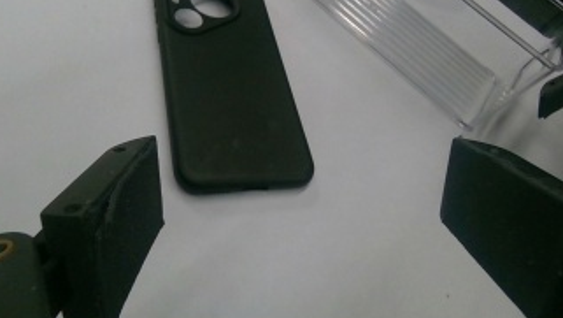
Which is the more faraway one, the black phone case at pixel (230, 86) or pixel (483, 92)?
Looks like pixel (483, 92).
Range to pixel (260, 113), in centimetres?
About 21.6 cm from the camera.
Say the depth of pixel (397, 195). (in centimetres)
23.6 cm from the camera.
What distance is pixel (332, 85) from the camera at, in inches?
It's 10.4 in away.
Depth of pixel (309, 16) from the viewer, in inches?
11.6 in or so.
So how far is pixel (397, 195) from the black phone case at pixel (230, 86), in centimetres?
They're about 12.0 cm apart.
